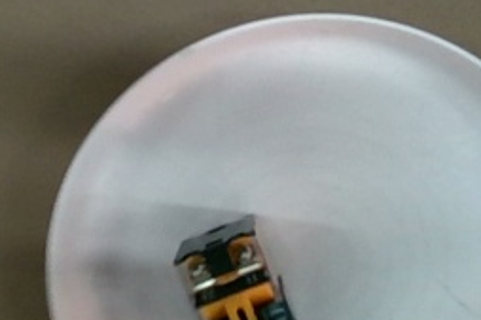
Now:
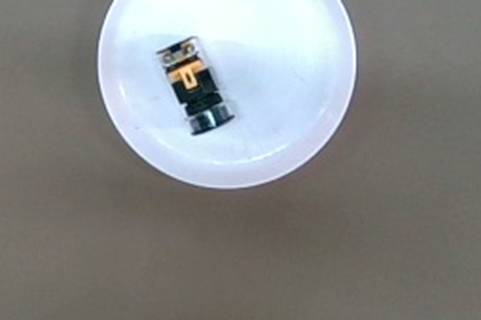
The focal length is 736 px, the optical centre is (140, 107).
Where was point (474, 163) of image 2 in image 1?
out of view
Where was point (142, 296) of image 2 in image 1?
out of view
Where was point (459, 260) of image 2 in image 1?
out of view
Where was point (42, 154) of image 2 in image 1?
out of view
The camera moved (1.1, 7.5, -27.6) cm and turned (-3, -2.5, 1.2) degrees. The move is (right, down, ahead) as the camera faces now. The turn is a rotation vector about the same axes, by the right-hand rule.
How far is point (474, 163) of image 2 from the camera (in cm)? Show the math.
In image 1: out of view, so can't triangulate
Estimated depth ≈ 53.5 cm
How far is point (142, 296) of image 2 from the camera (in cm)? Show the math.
In image 1: out of view, so can't triangulate
Estimated depth ≈ 59.0 cm
